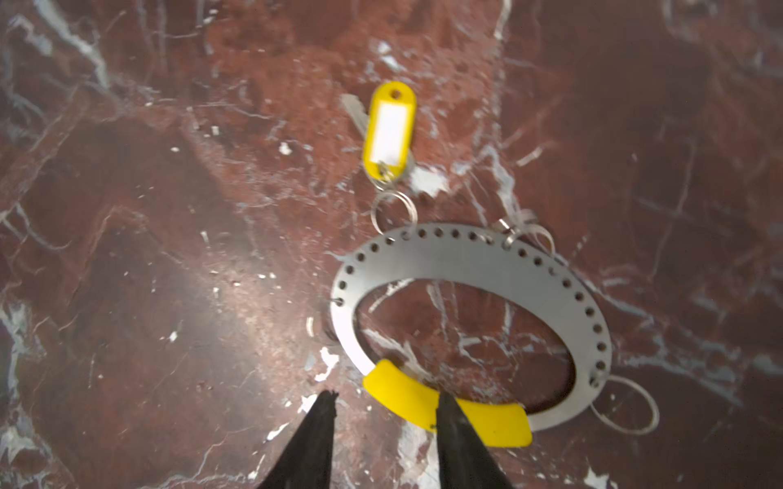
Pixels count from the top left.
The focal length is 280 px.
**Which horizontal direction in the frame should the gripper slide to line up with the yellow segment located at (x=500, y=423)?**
right

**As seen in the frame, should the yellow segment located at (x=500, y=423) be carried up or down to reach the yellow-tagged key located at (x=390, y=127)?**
up

